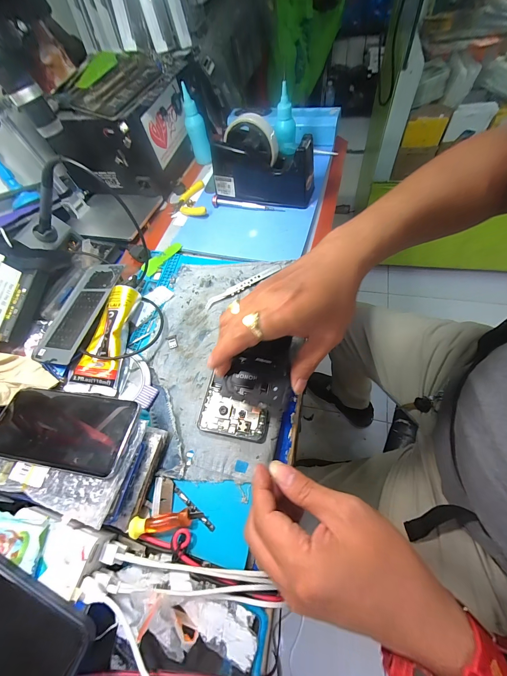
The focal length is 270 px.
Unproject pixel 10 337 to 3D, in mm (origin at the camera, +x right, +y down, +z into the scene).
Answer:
(-304, 0, 334)

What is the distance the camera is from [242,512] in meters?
0.25

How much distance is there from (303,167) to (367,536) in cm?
43.7

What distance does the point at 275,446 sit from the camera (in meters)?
0.28

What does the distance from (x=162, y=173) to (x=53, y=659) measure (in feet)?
1.97

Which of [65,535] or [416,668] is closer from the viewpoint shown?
[416,668]

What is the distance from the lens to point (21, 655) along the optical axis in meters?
0.20

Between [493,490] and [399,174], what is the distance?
1129 mm

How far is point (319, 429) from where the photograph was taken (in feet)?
3.36

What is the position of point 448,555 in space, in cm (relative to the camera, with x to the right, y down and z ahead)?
(28.0, 31.2, 38.3)

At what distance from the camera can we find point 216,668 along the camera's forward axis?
210mm

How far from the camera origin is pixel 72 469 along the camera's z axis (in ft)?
0.83

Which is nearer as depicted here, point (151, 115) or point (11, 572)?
point (11, 572)

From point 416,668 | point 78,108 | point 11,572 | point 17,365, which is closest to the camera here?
point 416,668

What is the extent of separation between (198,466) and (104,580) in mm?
114

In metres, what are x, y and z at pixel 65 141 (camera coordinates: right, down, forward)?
(-0.311, -0.326, 0.443)

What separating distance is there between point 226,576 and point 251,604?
0.03 metres

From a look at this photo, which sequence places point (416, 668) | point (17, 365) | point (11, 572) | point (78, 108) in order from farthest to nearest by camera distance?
point (78, 108) → point (17, 365) → point (11, 572) → point (416, 668)

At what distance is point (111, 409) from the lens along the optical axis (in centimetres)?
27.7

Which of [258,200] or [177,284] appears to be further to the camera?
[258,200]

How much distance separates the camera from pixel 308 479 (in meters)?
0.21

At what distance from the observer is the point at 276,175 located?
0.41 metres

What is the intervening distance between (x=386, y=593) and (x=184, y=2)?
1144mm
